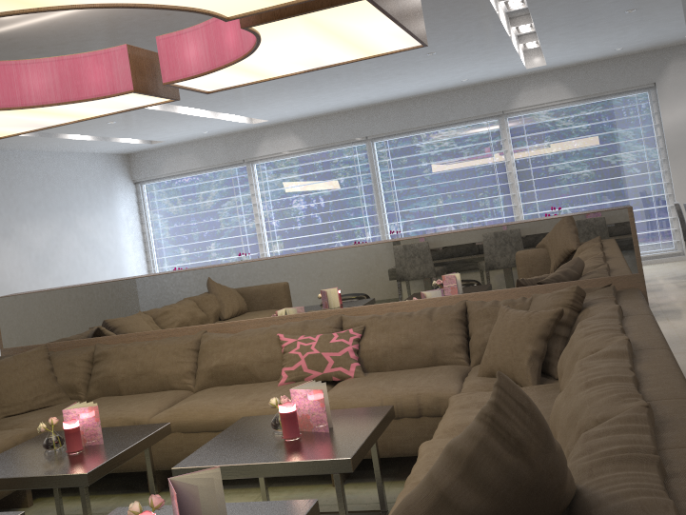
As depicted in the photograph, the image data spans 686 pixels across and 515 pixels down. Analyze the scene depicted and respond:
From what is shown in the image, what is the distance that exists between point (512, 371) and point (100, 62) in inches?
90.2

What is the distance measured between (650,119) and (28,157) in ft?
24.5

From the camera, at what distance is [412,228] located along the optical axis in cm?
1117

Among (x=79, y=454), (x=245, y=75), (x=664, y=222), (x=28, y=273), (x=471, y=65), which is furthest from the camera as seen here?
(x=664, y=222)

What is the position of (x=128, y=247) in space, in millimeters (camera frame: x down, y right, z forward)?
(-145, -3019, 11726)

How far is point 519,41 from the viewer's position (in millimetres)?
9010

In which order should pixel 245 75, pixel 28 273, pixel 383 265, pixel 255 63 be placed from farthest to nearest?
pixel 28 273, pixel 383 265, pixel 245 75, pixel 255 63

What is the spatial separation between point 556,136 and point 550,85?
65 centimetres

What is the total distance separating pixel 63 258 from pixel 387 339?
7064 millimetres

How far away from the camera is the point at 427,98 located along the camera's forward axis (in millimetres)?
10777

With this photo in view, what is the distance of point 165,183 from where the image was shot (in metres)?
12.1

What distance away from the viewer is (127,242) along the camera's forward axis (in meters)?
11.7

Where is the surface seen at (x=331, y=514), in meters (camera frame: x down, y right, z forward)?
(1.02, -0.05, 3.43)

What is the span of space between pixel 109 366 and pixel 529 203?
7.11 meters

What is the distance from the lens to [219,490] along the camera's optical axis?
89.9 inches

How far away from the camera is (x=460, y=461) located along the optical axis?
1333 millimetres

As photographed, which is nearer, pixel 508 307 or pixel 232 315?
pixel 508 307

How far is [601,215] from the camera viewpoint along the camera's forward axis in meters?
4.18

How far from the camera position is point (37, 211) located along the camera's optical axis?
386 inches

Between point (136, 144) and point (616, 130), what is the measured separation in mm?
6054

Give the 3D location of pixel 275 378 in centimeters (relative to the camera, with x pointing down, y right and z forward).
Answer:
(61, -35, 432)

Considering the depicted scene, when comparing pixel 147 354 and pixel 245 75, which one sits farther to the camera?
pixel 147 354

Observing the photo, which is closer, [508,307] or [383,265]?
[508,307]
